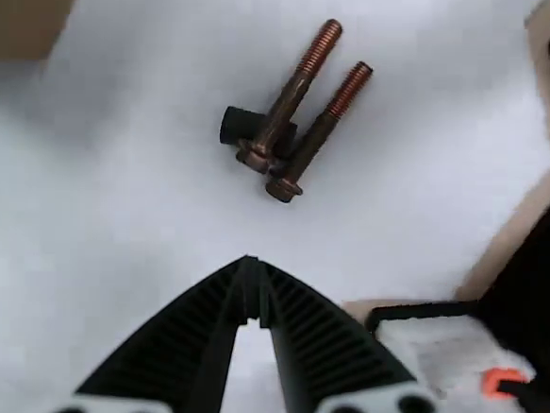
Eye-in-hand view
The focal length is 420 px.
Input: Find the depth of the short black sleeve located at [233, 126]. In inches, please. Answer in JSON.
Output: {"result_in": 7.6}
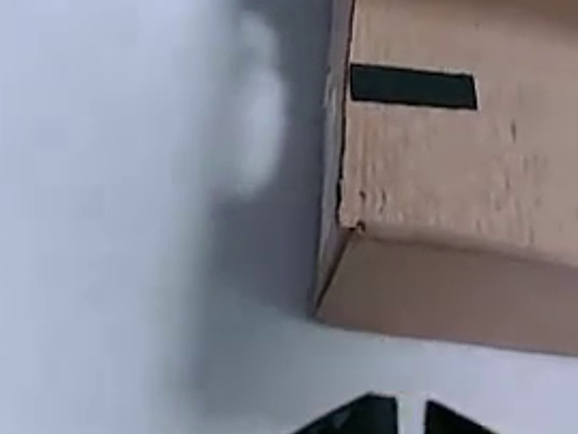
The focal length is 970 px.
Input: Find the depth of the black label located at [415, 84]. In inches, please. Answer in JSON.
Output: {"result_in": 15.1}
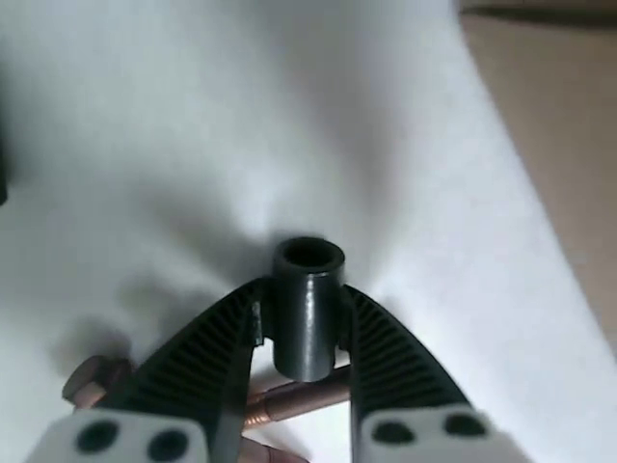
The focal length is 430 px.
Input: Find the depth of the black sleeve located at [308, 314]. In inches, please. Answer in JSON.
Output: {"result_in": 4.6}
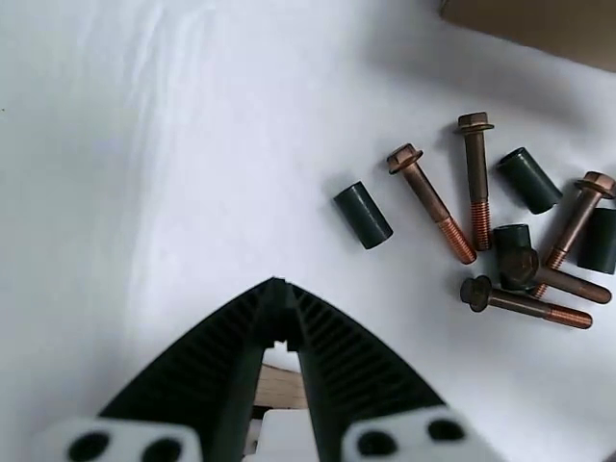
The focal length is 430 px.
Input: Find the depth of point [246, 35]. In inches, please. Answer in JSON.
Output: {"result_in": 9.4}
